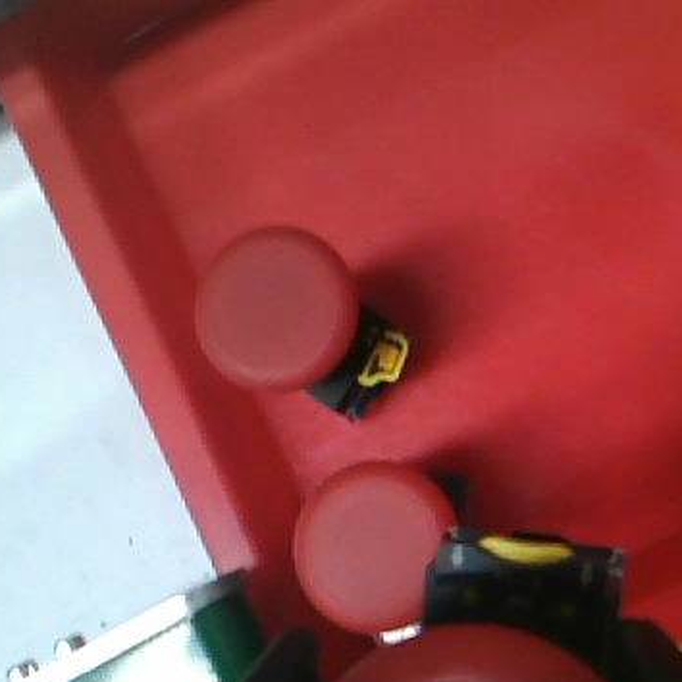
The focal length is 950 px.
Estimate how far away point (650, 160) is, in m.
0.292
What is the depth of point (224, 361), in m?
0.224
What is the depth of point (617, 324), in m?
0.289
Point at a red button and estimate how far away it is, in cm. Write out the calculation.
Position in the image: (278, 309)
Edges: (197, 308), (359, 308)
Size in the image = 359 - 197 = 162 px
Physical size ≈ 3.8 cm
Distance from the camera = focal length × physical size / size in the image = 950 × 3.8 / 162 = 22.3 cm
